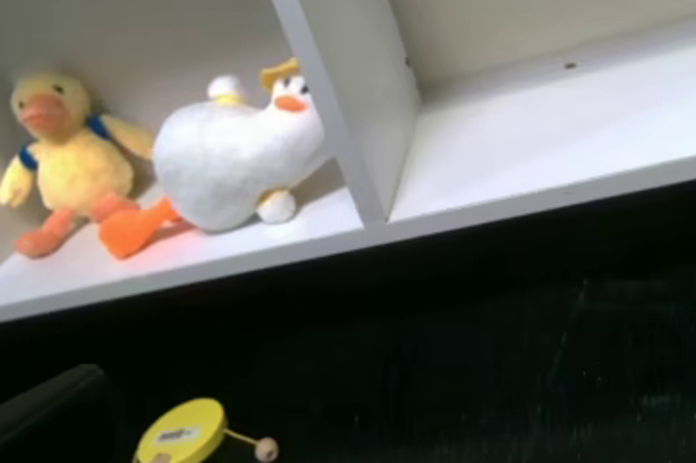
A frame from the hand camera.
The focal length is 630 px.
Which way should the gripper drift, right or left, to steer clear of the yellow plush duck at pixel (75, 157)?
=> right
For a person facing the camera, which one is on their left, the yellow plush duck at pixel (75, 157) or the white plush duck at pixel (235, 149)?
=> the white plush duck
